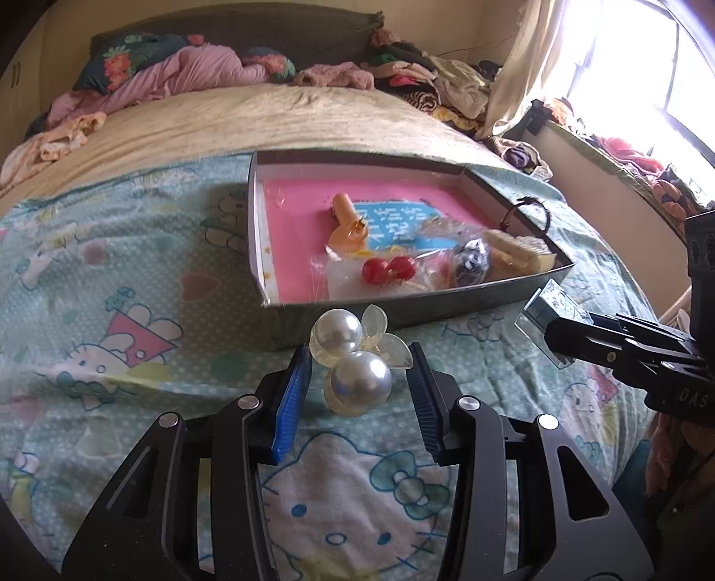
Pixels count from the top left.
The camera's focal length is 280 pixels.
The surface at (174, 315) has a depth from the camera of 15.0 centimetres.
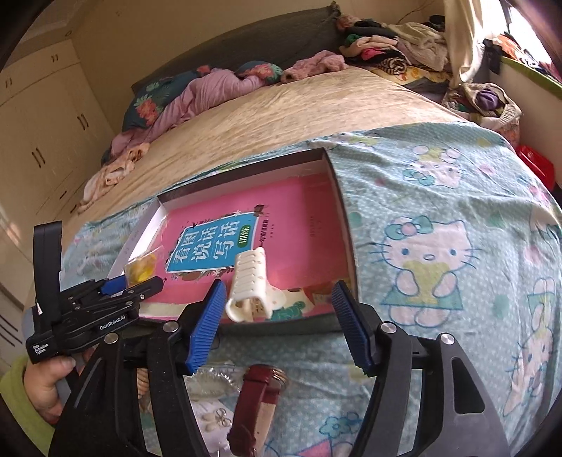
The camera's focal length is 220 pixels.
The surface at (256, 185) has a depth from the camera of 31.7 centimetres.
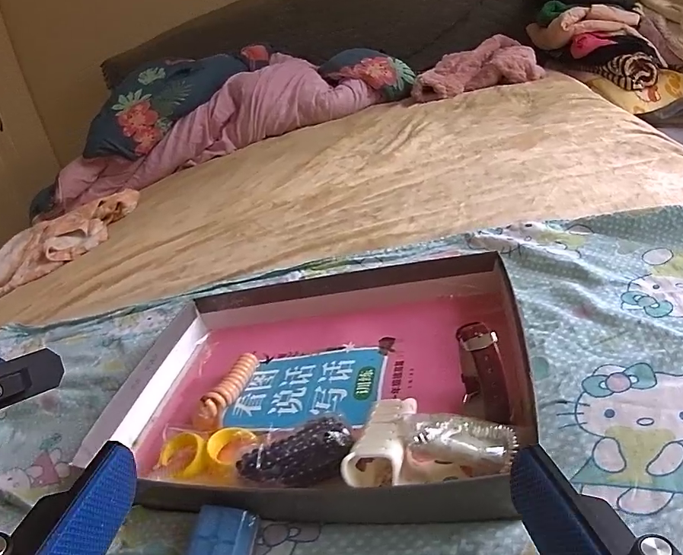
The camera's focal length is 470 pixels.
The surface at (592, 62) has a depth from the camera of 129.5 centimetres.
